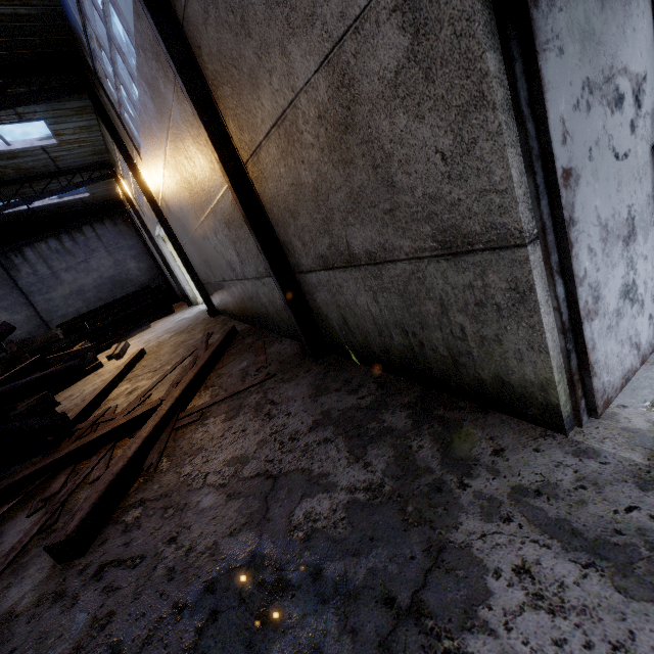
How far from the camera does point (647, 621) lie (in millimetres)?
1157

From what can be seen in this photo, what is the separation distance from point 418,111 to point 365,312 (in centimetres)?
174

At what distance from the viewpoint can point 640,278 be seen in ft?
6.63

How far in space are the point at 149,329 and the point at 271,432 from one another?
15.4 metres

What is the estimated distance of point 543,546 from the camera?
1485 mm

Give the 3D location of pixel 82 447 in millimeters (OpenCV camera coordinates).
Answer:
(-3239, 1589, 4328)

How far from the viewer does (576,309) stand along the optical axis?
1.73 meters

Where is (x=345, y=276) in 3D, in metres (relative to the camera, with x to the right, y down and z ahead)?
(0.18, -0.48, 3.08)

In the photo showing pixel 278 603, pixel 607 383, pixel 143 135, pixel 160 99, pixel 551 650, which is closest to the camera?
pixel 551 650

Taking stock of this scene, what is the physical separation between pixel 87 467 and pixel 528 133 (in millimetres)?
5345

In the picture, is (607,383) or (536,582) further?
(607,383)

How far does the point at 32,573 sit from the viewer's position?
109 inches

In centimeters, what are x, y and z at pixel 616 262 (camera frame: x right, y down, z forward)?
(164, -37, 186)

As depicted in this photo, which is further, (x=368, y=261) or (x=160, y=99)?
(x=160, y=99)

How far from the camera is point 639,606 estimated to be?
1198 millimetres

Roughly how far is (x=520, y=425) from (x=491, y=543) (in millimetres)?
825

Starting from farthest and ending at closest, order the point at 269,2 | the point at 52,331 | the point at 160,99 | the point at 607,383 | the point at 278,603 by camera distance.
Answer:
the point at 52,331 → the point at 160,99 → the point at 269,2 → the point at 607,383 → the point at 278,603

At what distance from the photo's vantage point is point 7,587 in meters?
2.74

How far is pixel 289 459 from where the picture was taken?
277cm

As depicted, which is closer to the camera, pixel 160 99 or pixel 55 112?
pixel 160 99

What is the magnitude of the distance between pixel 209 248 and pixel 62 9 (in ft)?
20.6

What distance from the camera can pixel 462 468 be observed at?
2.02 m

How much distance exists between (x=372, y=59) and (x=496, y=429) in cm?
232
